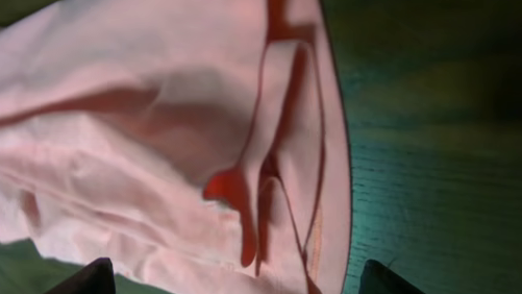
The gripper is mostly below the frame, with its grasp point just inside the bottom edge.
(1) Test item: indicate whether the pink cloth at (126, 123) is located left or right of the gripper.
(A) left (B) right
Solution: (A)
(2) Estimate how much forward motion is left before the fingertips draw level with the pink cloth at (126, 123).
(A) 16.5 centimeters (B) 10.3 centimeters
Solution: (B)
(3) In the gripper's frame of reference, is the pink cloth at (126, 123) up or down from the jaws' axis, and how much in centimetres?
Solution: Up: 1.4 centimeters
